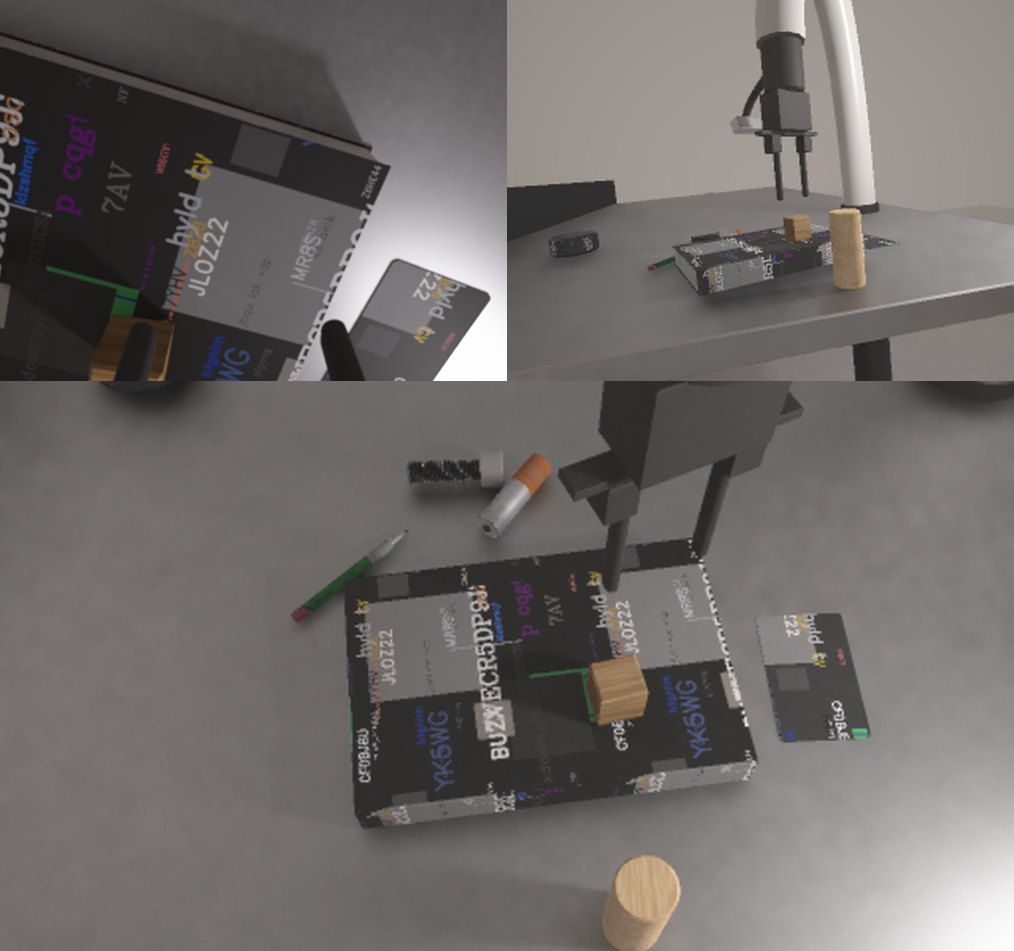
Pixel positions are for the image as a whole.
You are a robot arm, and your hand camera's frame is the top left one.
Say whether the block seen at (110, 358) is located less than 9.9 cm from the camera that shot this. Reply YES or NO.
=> NO
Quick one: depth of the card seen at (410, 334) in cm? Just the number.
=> 23.2
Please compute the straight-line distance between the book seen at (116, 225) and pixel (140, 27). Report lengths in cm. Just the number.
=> 7.9
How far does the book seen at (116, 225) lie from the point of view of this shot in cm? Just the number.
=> 17.9
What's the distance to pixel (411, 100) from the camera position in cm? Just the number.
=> 19.0
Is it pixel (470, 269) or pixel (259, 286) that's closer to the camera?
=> pixel (259, 286)
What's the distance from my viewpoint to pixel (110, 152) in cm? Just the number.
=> 16.8
